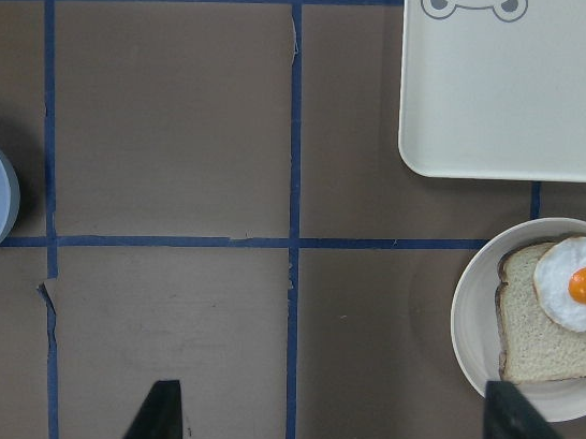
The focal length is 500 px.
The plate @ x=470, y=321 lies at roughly 49.5 cm from the camera.
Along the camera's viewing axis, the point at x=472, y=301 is 49.5 cm out.
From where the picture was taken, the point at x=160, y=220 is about 49.2 cm away.
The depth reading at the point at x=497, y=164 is 49.2 cm.
